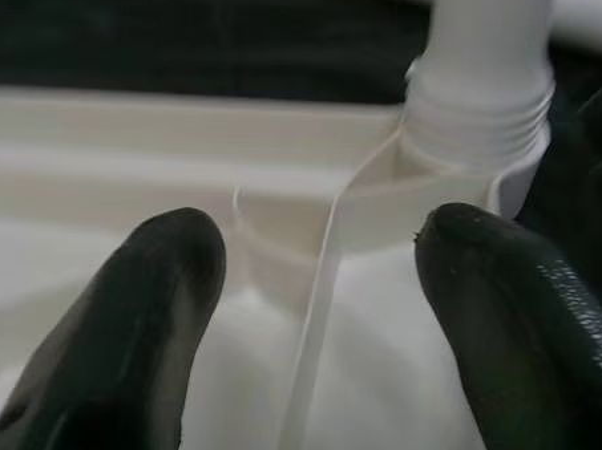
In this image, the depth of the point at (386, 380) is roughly 15.3 cm.
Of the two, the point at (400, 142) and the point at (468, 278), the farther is the point at (400, 142).
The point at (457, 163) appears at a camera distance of 19.4 cm.
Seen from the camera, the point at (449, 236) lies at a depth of 8.8 cm.
